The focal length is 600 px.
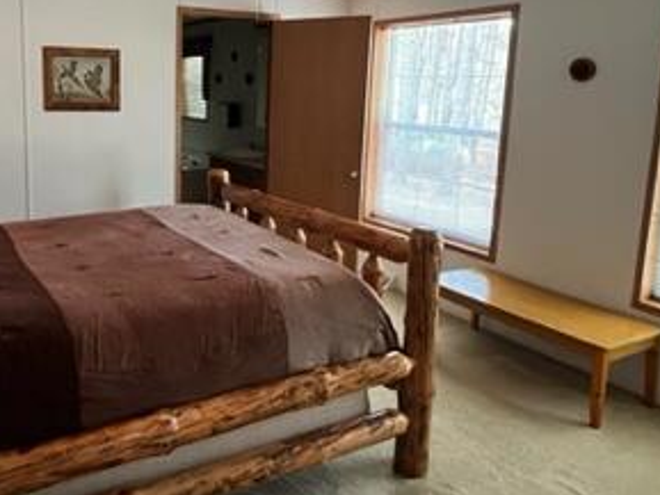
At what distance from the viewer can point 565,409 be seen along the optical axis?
340cm

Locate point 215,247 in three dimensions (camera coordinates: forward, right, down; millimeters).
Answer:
(2582, -514, -8)

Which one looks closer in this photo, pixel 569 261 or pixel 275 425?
pixel 275 425

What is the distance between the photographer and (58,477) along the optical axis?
5.66ft

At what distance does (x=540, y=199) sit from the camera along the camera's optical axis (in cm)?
387

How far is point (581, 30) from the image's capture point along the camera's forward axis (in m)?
3.51

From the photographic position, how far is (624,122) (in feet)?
11.3

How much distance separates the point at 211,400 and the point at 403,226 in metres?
3.02

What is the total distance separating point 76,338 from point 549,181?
296 cm

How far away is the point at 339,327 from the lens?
2.36 m

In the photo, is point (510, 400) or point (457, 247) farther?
point (457, 247)

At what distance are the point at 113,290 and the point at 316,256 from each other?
0.91 m

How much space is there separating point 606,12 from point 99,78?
3004 mm

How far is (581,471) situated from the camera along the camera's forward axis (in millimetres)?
2906

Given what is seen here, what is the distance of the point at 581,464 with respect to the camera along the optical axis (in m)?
2.96

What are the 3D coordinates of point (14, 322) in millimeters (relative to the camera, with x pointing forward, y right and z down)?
(1661, -934, 223)

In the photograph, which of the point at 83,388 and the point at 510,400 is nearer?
the point at 83,388

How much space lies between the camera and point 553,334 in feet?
10.8

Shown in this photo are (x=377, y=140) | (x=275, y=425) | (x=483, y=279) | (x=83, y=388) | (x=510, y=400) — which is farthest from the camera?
(x=377, y=140)

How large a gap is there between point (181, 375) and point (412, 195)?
315 cm

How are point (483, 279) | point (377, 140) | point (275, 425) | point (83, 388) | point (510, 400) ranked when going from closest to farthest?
1. point (83, 388)
2. point (275, 425)
3. point (510, 400)
4. point (483, 279)
5. point (377, 140)

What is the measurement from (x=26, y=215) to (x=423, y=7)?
3117mm

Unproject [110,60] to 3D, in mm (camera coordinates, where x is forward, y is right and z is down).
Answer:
(3738, -1492, -1272)
